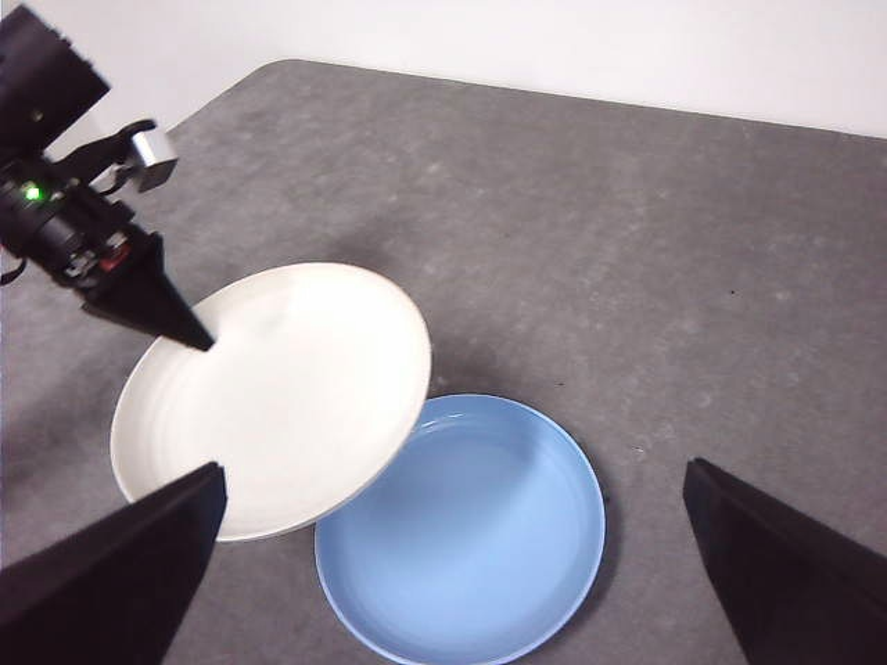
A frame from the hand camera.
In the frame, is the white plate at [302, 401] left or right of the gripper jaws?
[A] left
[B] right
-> [A] left
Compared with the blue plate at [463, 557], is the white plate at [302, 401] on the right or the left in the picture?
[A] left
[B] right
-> [A] left
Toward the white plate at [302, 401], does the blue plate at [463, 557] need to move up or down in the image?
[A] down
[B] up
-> [B] up
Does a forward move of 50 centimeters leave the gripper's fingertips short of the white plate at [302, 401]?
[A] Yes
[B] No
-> [B] No
